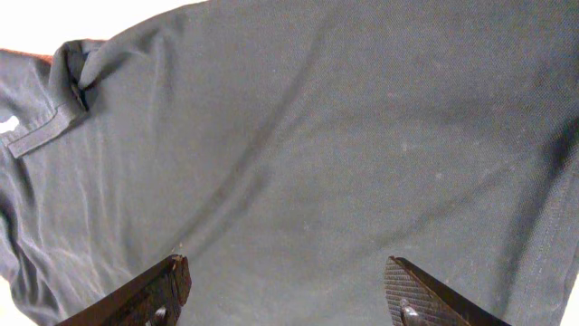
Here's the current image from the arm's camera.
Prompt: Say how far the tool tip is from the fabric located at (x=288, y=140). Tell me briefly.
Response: The fabric located at (x=288, y=140) lies roughly 4.9 inches from the fingertips.

